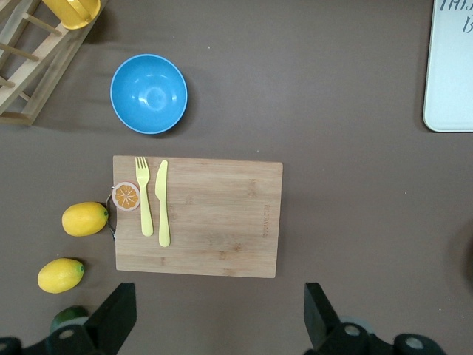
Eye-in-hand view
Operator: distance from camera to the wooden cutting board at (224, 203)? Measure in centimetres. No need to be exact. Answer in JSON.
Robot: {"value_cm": 56}
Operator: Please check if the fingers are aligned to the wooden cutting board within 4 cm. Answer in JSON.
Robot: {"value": true}
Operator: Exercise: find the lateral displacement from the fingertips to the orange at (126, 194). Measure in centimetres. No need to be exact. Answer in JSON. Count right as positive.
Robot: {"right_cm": -21}
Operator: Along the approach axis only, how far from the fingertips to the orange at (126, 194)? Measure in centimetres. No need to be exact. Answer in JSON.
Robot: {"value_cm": 40}
